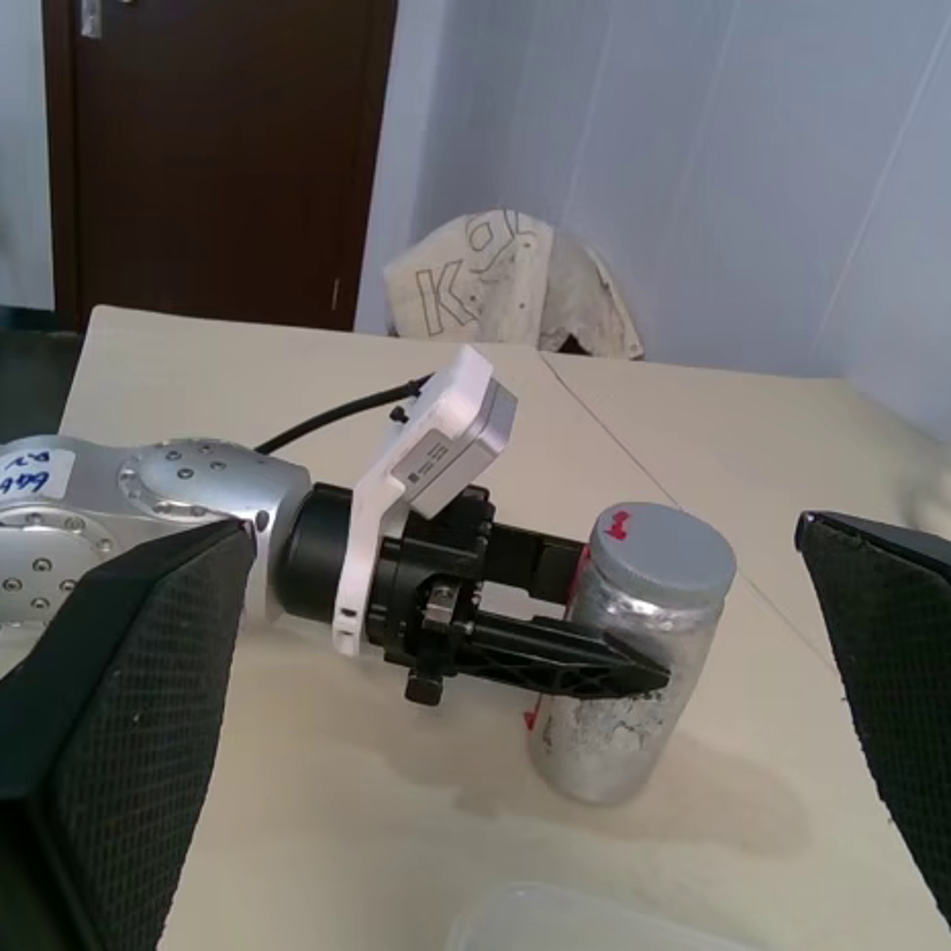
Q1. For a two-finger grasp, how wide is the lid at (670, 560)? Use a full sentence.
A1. To fit around the lid at (670, 560), the fingers should spread 4.7cm.

